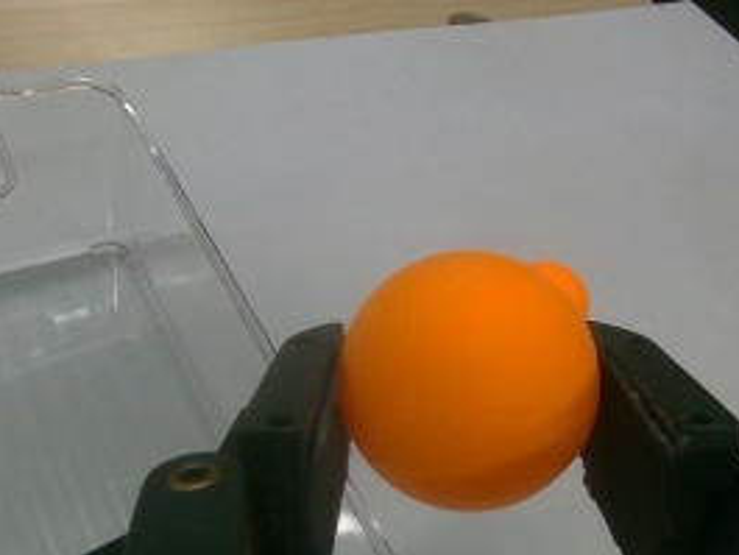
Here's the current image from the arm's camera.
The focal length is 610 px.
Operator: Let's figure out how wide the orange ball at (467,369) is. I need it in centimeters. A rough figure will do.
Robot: ~3 centimeters
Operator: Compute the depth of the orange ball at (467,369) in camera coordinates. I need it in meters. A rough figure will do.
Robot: ~0.07 meters
